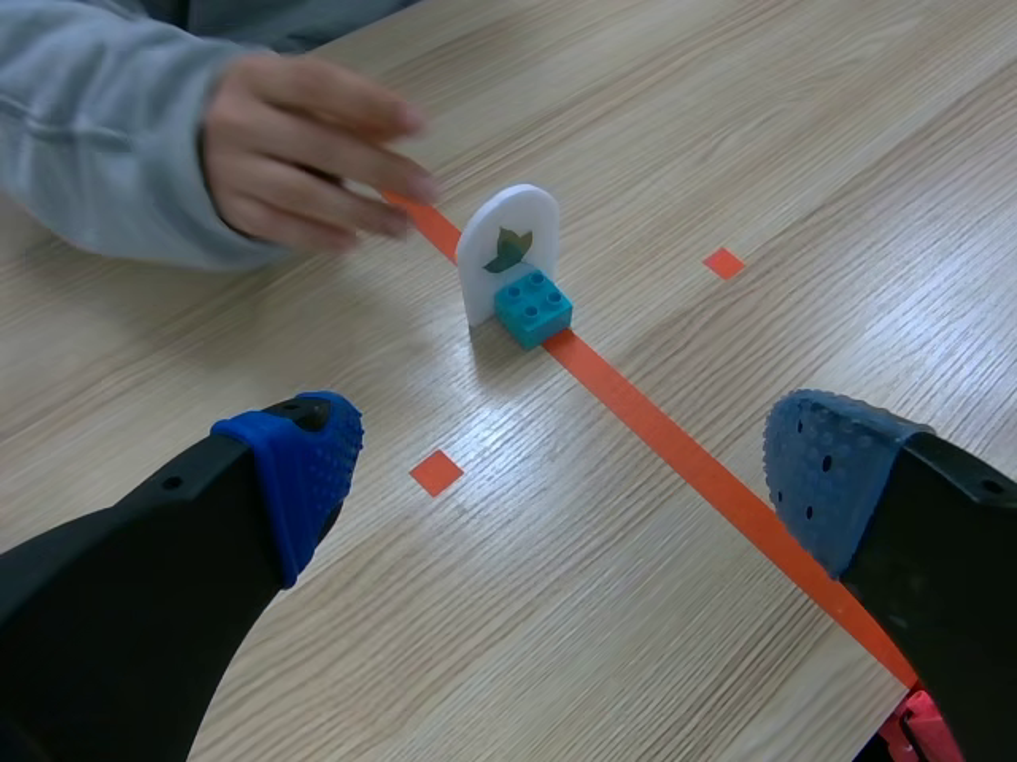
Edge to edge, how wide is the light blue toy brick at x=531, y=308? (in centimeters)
3.5 centimeters.
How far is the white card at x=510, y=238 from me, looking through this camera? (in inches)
12.7 inches.
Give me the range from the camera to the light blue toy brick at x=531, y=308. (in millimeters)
344 millimeters.
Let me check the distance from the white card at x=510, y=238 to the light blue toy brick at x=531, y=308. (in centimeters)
4.1 centimeters.
